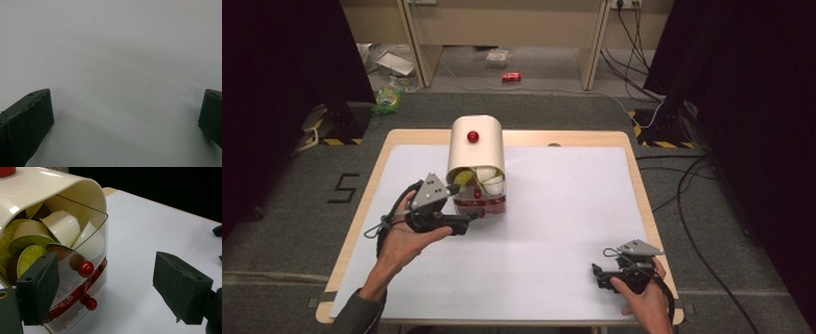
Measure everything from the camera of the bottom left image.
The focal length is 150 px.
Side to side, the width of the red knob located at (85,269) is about 1.7 cm.
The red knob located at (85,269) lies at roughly 14.8 cm from the camera.
